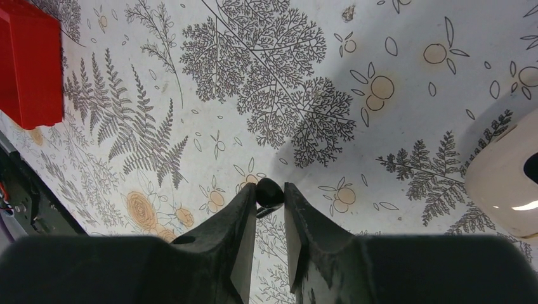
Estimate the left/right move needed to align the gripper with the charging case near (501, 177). Right by 8.4 centimetres
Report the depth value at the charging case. 9.8 centimetres
